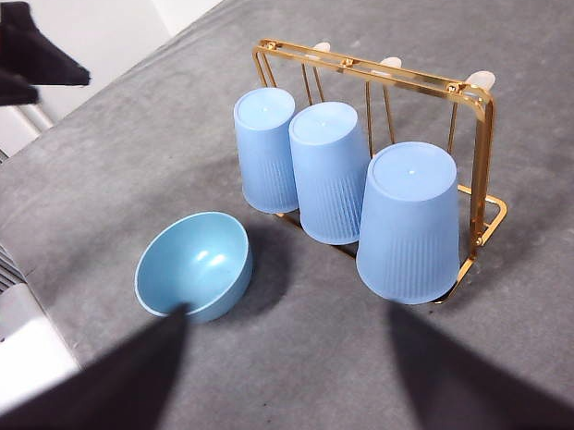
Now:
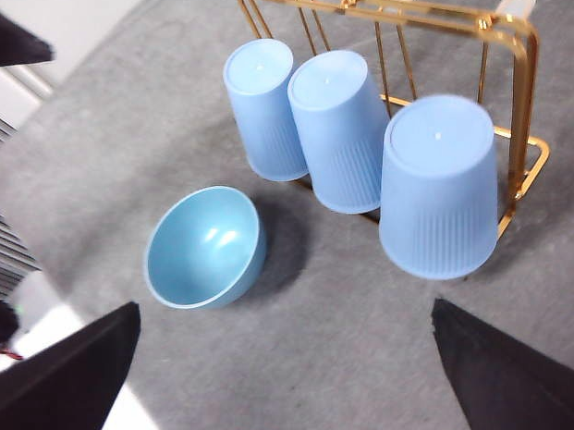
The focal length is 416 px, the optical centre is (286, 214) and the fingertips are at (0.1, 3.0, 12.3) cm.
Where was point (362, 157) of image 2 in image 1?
[347, 192]
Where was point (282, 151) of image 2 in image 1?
[276, 184]
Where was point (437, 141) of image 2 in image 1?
[411, 174]
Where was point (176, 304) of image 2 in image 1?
[159, 313]
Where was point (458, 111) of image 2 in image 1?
[430, 152]
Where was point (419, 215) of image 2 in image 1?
[392, 238]
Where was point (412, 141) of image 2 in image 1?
[391, 172]
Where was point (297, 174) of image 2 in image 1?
[286, 207]
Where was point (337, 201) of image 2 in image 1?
[322, 230]
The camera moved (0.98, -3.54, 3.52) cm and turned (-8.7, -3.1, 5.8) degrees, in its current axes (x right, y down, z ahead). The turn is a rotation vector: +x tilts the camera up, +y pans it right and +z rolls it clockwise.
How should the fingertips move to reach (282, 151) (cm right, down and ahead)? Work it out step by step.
In image 1: (276, 184)
Lens distortion: small
Corrected for the turn = (276, 184) rotated by (8.7, 3.1, -5.8) degrees = (292, 119)
Parallax in y = 119 - 151 = -32 px
Pixels from centre = 119 - 214 = -95 px
Depth = (focal length * move down - pixels from centre * move ahead) / parallax = (416 * (-3.54) - (-95) * 3.52) / (-32) = (-1472.64 - (-334.4)) / (-32) = -1138.24 / (-32) = 35.6 cm
Right of the camera = (x - centre x) * depth / focal length = (282 - 286) * 35.6 / 416 = -0.3 cm
Down from the camera = (y - centre y) * depth / focal length = (151 - 214) * 35.6 / 416 = -5.4 cm
From the fingertips = (right, down, depth) - fingertips = (-0.3, -5.4, 35.6) - (0.1, 3.0, 12.3) = (-0.4, -8.4, 23.3) cm
Between the fingers? no
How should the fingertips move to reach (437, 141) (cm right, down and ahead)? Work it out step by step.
In image 1: (411, 174)
Lens distortion: small
Corrected for the turn = (411, 174) rotated by (8.7, 3.1, -5.8) degrees = (432, 93)
Parallax in y = 93 - 141 = -48 px
Pixels from centre = 93 - 214 = -121 px
Depth = (focal length * move down - pixels from centre * move ahead) / parallax = (416 * (-3.54) - (-121) * 3.52) / (-48) = (-1472.64 - (-425.92)) / (-48) = -1046.72 / (-48) = 21.8 cm
Right of the camera = (x - centre x) * depth / focal length = (437 - 286) * 21.8 / 416 = 7.9 cm
Down from the camera = (y - centre y) * depth / focal length = (141 - 214) * 21.8 / 416 = -3.8 cm
From the fingertips = (right, down, depth) - fingertips = (7.9, -3.8, 21.8) - (0.1, 3.0, 12.3) = (7.8, -6.8, 9.5) cm
Between the fingers? no
